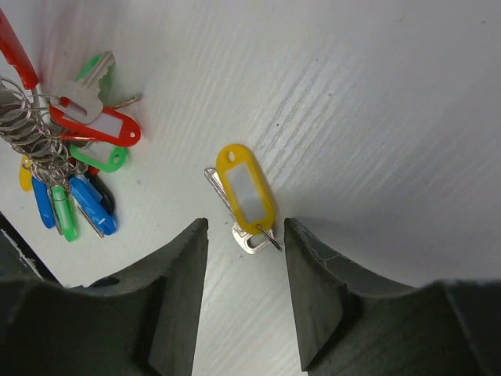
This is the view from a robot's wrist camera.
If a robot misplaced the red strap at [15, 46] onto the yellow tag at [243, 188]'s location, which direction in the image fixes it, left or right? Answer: Left.
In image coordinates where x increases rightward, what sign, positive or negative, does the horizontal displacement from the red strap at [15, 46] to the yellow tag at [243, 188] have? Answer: Positive.
